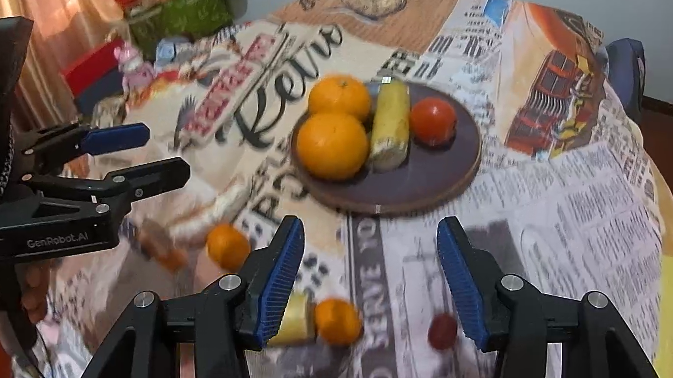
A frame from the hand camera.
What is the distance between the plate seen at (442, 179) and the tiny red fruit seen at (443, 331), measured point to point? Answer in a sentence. The real-world distance between the plate and the tiny red fruit is approximately 13.4 centimeters.
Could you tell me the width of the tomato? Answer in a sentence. Side to side, the width of the tomato is about 4.6 centimeters.
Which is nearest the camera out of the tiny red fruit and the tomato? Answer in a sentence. Comparing the tiny red fruit and the tomato, the smaller distance from the camera belongs to the tiny red fruit.
